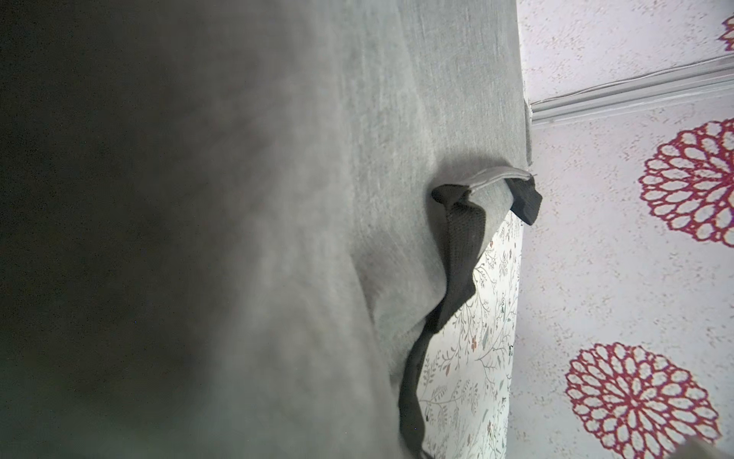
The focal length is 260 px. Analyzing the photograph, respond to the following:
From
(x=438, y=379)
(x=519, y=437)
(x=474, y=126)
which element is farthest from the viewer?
(x=519, y=437)

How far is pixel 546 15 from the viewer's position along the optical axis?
1.364 feet

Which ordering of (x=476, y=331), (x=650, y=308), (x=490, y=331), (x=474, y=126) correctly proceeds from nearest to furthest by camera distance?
1. (x=474, y=126)
2. (x=476, y=331)
3. (x=490, y=331)
4. (x=650, y=308)

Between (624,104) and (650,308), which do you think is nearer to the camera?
(650,308)

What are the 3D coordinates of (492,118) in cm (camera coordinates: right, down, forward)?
(12.7, -9.3, 23.3)

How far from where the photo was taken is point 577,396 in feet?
1.532

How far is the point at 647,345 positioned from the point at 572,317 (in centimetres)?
9.9

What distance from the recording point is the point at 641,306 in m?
0.445

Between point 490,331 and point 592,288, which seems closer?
point 490,331

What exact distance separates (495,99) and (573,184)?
1.525 feet

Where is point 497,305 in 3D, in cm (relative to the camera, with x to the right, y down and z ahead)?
(21.8, 11.0, 38.3)

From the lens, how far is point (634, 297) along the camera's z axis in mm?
454

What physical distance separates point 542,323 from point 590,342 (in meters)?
0.073

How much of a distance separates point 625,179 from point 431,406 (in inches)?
23.28

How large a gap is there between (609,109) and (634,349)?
43.9 centimetres

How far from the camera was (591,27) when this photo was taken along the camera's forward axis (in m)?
0.423

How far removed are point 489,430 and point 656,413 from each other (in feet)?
0.936

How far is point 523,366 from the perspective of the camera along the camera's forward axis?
526 millimetres

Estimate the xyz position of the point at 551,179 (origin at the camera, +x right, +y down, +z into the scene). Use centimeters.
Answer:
(45.1, -10.0, 57.8)

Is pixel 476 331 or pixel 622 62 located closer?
pixel 476 331

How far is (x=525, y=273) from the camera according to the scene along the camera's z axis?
1.855 feet

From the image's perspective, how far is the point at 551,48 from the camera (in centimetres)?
46.5

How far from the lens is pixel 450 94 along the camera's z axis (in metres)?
0.162
